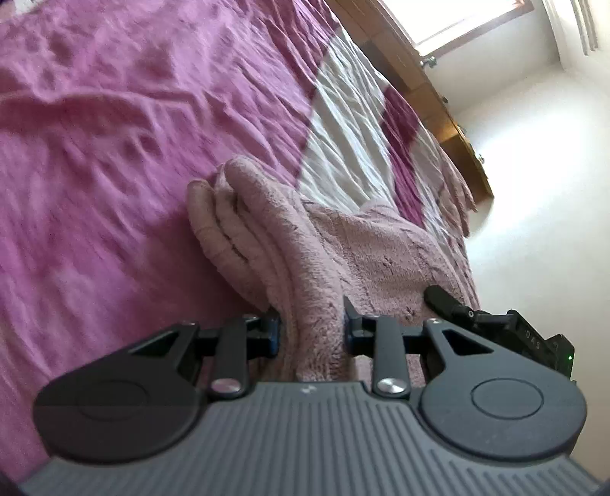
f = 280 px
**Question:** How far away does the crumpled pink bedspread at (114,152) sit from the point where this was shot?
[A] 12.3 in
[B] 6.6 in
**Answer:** B

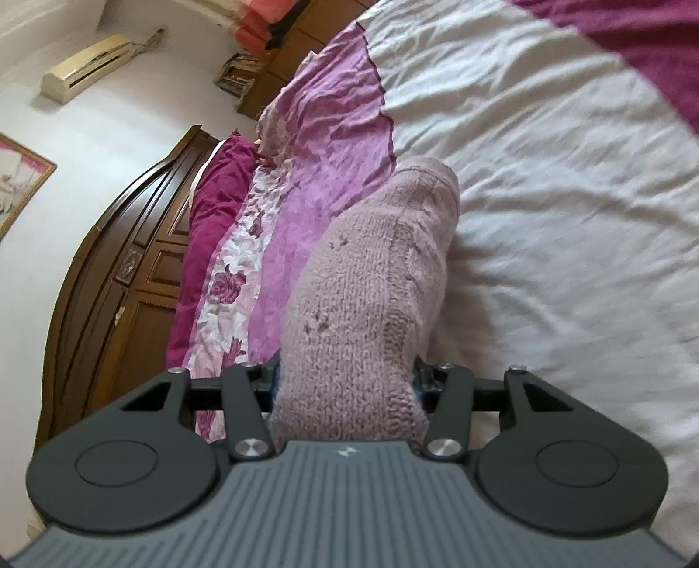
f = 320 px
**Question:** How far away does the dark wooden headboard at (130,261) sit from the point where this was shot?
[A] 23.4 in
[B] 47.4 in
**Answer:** B

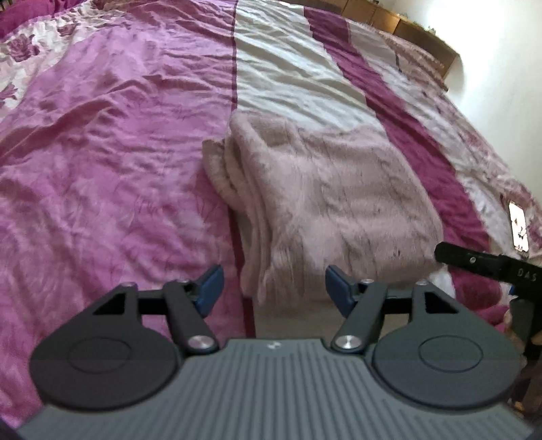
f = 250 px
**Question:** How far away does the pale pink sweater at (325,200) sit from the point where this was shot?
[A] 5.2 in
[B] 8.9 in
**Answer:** B

